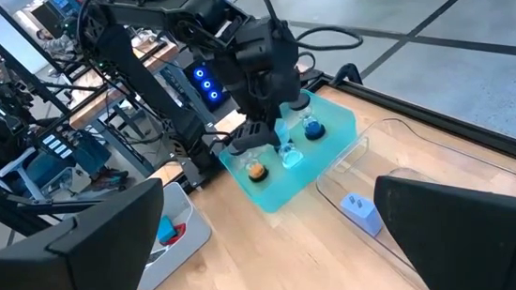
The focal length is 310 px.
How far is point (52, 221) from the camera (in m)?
0.707
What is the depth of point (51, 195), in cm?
227.6
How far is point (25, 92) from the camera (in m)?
2.032
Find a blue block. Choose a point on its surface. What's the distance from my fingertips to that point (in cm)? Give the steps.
Where the fingertips would meet: at (274, 189), depth: about 10.9 cm
Blue block: at (359, 209), depth: about 43.5 cm
Forward = object depth - fingertip depth = 43.5 - 10.9 = 32.6 cm
Right of the fingertips: about 15.5 cm
Down from the fingertips: about 8.4 cm
Distance = sqrt(forward^2 + right^2 + down^2) = sqrt(32.6^2 + 15.5^2 + 8.4^2) = 37.1 cm
